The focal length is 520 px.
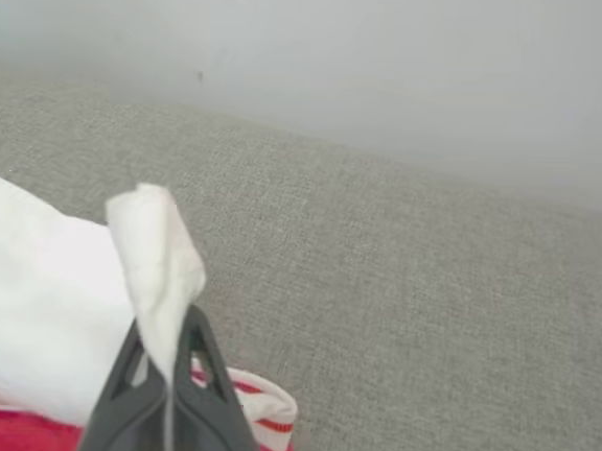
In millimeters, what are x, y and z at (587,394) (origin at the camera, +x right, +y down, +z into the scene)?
(117, 71, 243)

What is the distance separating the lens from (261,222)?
0.265 m

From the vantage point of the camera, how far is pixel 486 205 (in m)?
0.304

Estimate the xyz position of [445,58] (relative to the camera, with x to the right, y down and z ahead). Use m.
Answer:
(0.112, -0.133, 0.455)

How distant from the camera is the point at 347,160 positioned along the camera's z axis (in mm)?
308

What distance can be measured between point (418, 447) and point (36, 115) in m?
0.266

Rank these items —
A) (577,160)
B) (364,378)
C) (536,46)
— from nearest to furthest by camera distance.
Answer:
(364,378), (536,46), (577,160)

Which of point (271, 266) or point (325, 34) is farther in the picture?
point (325, 34)

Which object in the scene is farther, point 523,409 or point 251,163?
point 251,163

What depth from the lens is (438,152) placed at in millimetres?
528

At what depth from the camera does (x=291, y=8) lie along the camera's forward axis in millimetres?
449

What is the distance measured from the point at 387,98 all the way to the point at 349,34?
7.0 cm

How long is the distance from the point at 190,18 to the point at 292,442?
1.322ft

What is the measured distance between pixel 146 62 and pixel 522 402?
1.501 ft

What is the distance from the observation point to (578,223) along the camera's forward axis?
0.307m

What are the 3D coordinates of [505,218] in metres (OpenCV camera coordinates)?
(0.103, -0.003, 0.299)

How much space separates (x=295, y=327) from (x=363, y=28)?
0.303m

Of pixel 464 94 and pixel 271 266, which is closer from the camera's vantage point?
pixel 271 266

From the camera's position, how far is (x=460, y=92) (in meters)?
0.474

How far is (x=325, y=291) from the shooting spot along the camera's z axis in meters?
0.247

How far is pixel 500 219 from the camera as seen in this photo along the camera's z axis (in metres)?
0.298

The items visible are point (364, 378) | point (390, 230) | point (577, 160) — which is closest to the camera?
point (364, 378)

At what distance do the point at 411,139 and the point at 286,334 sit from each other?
338 millimetres
